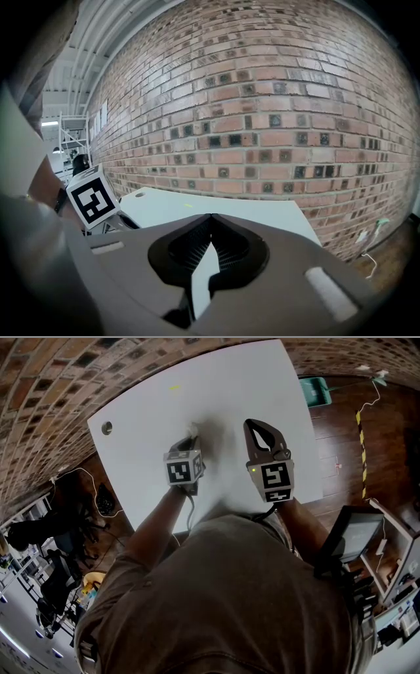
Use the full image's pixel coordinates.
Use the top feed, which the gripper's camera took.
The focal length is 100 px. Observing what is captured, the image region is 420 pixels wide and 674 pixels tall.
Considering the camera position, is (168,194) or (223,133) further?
(168,194)

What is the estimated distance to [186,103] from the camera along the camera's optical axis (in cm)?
37.1

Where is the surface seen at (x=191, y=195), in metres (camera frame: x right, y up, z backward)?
(-0.092, -0.140, -0.433)

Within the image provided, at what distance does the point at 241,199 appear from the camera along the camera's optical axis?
1.237ft

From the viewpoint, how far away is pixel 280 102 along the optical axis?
0.260m

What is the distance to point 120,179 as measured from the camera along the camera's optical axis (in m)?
0.723

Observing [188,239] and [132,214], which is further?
[132,214]

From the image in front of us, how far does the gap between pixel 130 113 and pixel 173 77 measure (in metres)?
0.392

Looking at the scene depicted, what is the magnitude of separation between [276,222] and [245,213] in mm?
96

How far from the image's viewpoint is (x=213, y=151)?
37.9 cm

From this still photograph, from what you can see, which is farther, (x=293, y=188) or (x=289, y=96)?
(x=293, y=188)

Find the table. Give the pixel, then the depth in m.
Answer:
(250, 213), 0.285 m

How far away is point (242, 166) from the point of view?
0.353 m

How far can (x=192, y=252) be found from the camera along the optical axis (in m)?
0.072

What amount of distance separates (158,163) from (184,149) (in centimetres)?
19.4

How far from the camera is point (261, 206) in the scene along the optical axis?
0.309m

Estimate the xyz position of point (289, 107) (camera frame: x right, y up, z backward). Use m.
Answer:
(0.264, 0.196, -0.253)

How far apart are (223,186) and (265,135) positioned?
0.245m
